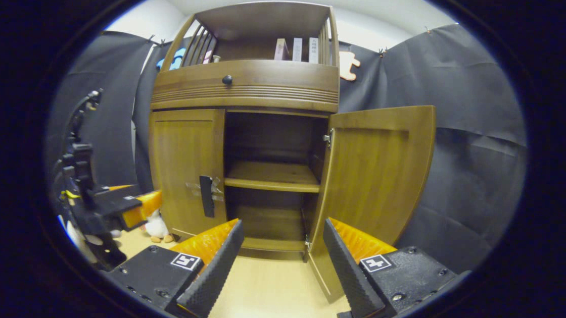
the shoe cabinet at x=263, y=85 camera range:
365 millimetres
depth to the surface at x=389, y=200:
178 millimetres
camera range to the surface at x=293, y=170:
605 millimetres
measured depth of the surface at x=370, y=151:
236 millimetres
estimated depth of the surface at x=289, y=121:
757 millimetres
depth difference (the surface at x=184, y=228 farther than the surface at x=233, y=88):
101 millimetres
